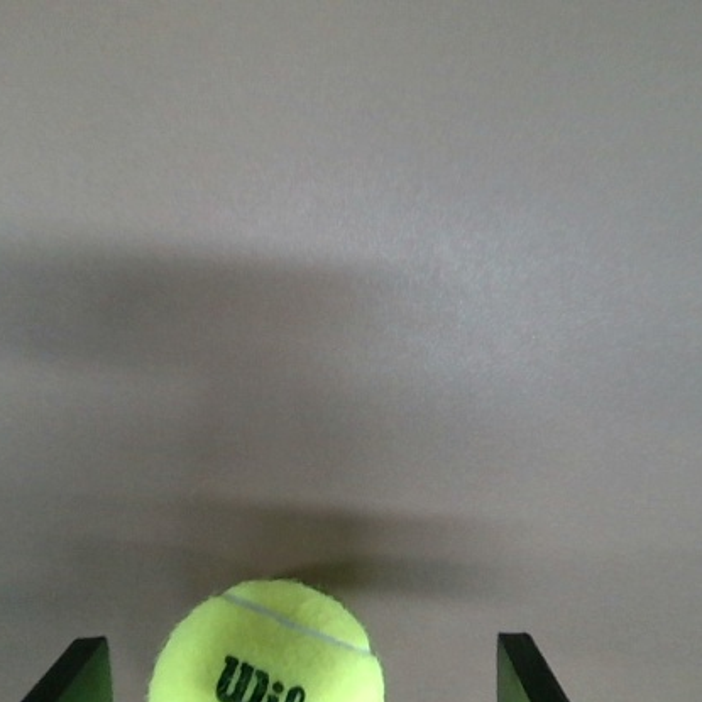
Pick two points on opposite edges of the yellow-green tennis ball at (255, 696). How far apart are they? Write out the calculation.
True size: about 6.3 cm
Edges: (149, 696), (383, 696)
Size in the image = 383 - 149 = 234 px
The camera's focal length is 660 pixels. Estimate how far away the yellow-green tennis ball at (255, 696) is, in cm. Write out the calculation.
Distance from the camera = focal length * true size / size in the image = 660 * 6.3 / 234 = 17.8 cm
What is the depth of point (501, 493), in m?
0.21
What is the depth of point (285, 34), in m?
0.19
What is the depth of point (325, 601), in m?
0.19
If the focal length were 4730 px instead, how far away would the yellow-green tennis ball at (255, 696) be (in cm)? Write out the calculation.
Distance from the camera = focal length * true size / size in the image = 4730 * 6.3 / 234 = 127.3 cm
